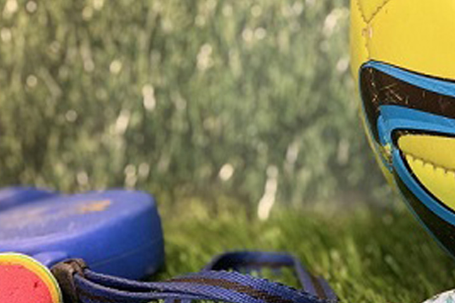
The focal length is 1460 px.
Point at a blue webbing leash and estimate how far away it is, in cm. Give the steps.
Location: (205, 290)
Endpoints: (67, 295), (335, 295)
Apparent size = 335 - 67 = 268 px
Real size: about 10.1 cm
Distance from the camera = focal length * real size / apparent size = 1460 * 10.1 / 268 = 55.0 cm
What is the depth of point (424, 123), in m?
0.521
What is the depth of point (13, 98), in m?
0.723
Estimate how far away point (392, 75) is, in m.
0.528
